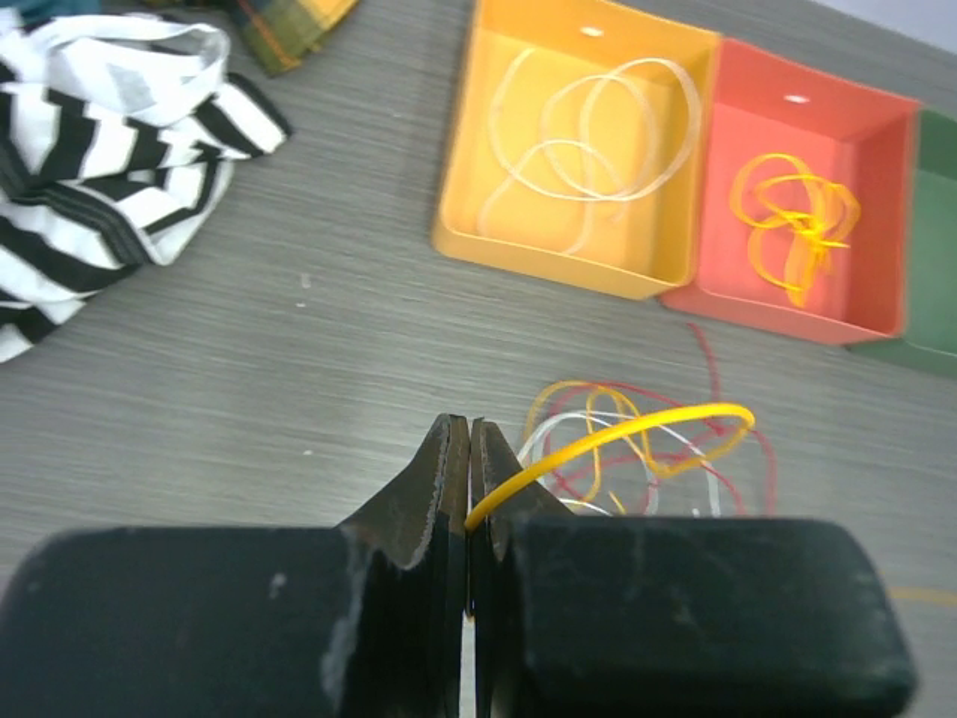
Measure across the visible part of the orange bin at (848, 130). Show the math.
True span ≈ 20.5 cm
Opposite edges: (777, 331), (837, 78)
Span in pixels = sqrt((837 - 777)^2 + (331 - 78)^2) = 260 px
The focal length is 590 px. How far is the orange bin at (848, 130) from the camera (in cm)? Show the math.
Depth = focal length * true span / span in pixels = 590 * 20.5 / 260 = 46.5 cm
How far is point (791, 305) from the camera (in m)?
0.498
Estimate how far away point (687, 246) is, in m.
0.422
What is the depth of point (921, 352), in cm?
46.4
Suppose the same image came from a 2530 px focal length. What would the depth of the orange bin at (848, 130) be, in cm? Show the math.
Depth = focal length * true span / span in pixels = 2530 * 20.5 / 260 = 199.5 cm
